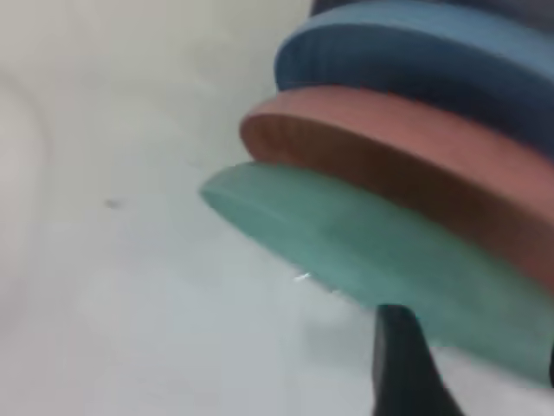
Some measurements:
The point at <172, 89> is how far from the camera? Roughly 0.376 m
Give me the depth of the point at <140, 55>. Roughly 0.379 m
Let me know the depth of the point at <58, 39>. Roughly 0.385 m
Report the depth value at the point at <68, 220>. Roughly 0.370 m
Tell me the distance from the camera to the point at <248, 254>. Roughly 0.359 m
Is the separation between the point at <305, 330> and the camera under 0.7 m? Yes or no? Yes
